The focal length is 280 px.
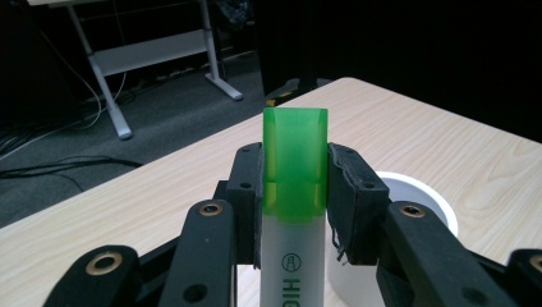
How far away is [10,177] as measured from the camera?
1.438m

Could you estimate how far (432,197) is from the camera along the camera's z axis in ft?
0.735

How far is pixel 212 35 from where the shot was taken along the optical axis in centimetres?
203.0

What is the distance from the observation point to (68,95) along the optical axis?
5.220 feet

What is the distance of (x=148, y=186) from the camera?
38.3cm

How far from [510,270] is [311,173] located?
0.184 feet

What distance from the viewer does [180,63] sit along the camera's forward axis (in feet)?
7.766

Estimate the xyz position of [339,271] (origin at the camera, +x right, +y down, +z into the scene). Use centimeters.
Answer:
(6.0, 10.4, 24.5)

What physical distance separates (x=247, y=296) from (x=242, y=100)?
181.4cm

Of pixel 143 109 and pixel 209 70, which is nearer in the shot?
pixel 143 109

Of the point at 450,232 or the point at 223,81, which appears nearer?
the point at 450,232

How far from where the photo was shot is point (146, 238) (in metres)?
0.315

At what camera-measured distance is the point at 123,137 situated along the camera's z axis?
5.420 feet

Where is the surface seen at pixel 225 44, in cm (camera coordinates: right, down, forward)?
(-41.5, -99.7, 251.8)

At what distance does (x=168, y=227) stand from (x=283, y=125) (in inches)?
11.02

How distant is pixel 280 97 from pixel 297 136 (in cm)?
184.6

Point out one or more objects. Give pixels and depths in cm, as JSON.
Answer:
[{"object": "highlighter", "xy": [293, 211], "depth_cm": 9.8}, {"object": "green cap", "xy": [294, 145], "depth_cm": 9.6}, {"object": "white cup", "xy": [426, 197], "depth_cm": 23.1}]

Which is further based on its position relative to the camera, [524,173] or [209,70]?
[209,70]
